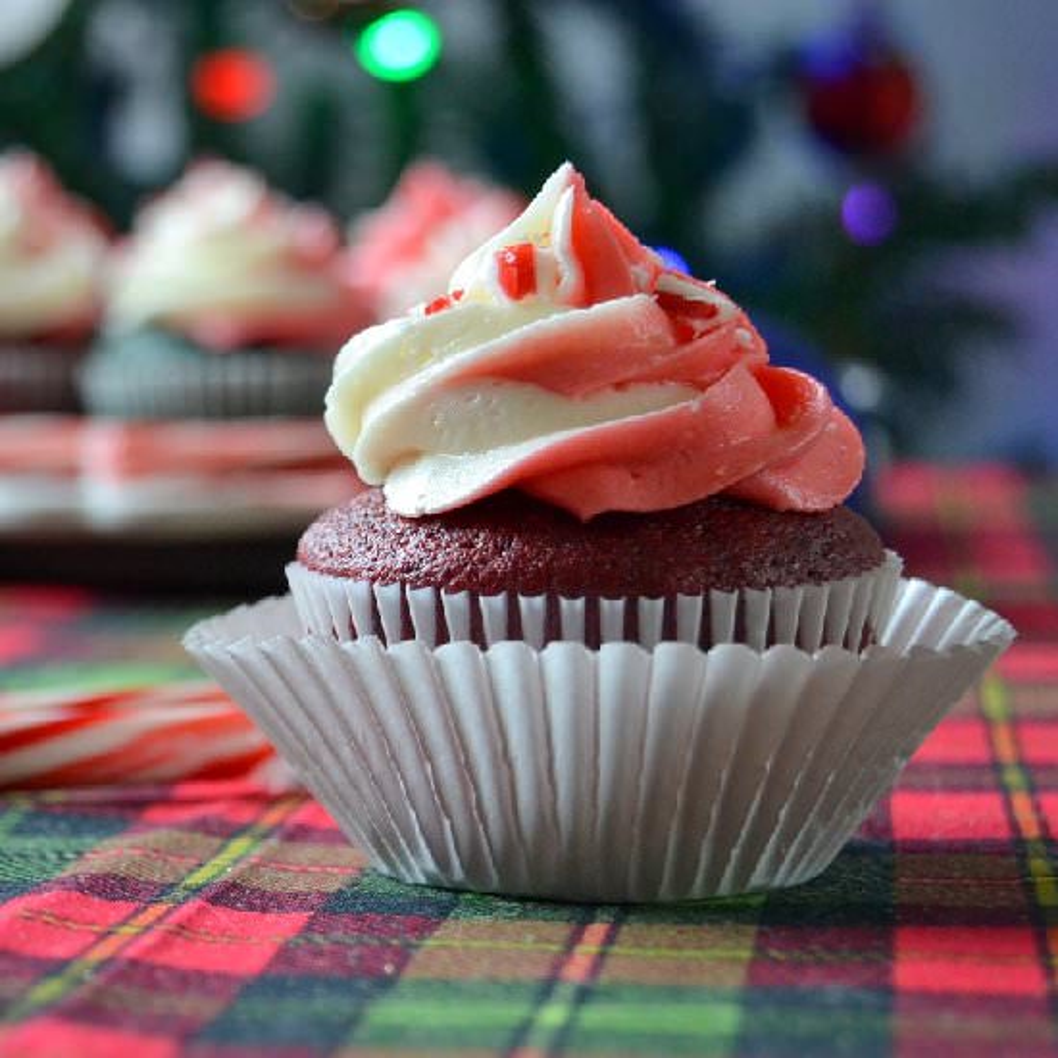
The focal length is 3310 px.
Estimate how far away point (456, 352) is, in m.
0.394
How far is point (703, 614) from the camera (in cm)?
38.2
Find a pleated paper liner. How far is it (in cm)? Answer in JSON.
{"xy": [601, 749], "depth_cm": 37.3}
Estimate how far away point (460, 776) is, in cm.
38.2
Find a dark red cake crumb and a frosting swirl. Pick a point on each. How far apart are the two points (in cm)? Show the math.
Dark red cake crumb: pixel (587, 547), depth ≈ 38.1 cm
Frosting swirl: pixel (581, 385), depth ≈ 38.8 cm
Difference across the image ≈ 1.9 cm
Depth difference = 38.8 - 38.1 = 0.7 cm
Total distance = √(difference across the image² + depth difference²) = √(1.9² + 0.7²) = 2.0 cm
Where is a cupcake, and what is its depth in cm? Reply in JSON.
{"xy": [591, 593], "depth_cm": 37.9}
